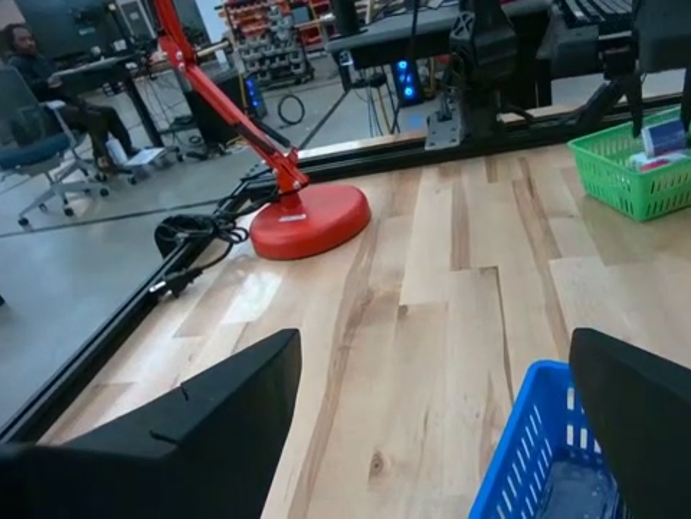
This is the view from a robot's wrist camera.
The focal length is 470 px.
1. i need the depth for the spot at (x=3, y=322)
Approx. 270 cm
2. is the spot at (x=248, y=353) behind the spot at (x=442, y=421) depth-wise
No
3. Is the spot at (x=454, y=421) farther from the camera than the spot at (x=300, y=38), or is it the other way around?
The spot at (x=300, y=38)
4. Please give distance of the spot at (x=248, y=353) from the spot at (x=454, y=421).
Approx. 23 cm
